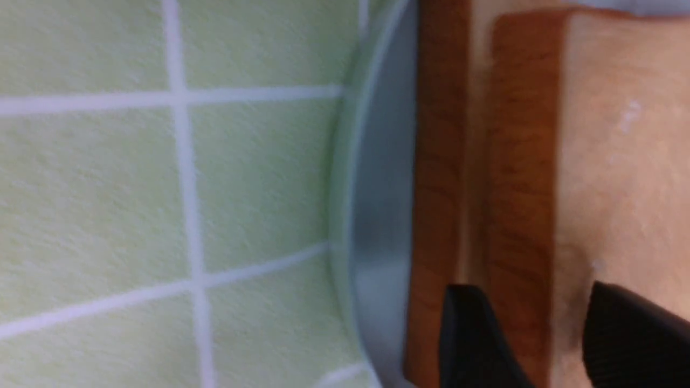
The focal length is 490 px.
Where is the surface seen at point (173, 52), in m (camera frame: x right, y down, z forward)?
(-0.035, -0.030, 0.098)

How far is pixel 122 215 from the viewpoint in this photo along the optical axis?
9.7 cm

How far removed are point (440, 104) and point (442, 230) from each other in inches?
1.29

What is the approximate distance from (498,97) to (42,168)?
0.095 meters

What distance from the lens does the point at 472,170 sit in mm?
119

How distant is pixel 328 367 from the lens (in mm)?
136

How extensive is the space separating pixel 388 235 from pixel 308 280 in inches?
1.03

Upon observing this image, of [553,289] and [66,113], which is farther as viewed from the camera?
[553,289]

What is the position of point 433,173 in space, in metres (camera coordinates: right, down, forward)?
(0.023, -0.007, 0.129)

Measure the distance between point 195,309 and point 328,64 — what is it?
2.59 inches

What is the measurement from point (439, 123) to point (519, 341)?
2.24 inches

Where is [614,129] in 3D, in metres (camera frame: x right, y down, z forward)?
(0.061, -0.016, 0.113)

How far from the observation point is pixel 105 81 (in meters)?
0.092

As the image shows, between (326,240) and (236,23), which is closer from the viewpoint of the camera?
(236,23)

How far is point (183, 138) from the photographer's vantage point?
10.2cm

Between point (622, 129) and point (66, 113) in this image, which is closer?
point (66, 113)

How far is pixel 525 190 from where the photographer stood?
0.110 meters

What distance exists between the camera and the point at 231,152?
0.109 meters

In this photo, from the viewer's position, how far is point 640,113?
0.389ft

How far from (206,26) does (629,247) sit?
0.382 feet

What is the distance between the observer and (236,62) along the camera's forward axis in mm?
106
